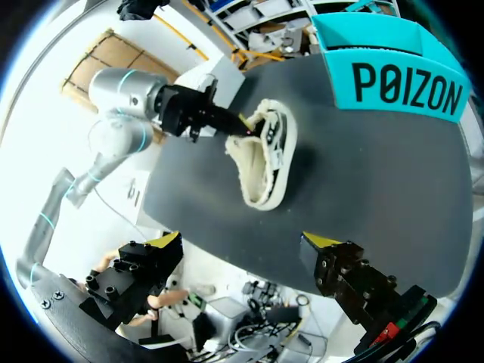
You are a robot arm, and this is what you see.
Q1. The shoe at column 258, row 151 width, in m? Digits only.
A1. 0.137

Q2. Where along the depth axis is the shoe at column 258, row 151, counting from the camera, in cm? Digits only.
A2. 32.3

